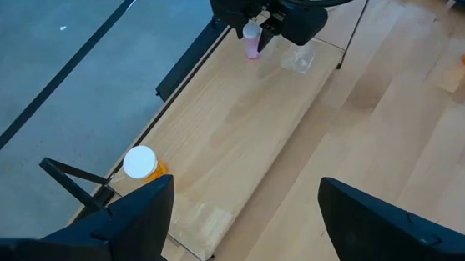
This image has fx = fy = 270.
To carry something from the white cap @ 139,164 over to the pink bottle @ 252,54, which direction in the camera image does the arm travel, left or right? right
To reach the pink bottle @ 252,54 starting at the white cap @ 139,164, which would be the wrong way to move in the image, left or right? left
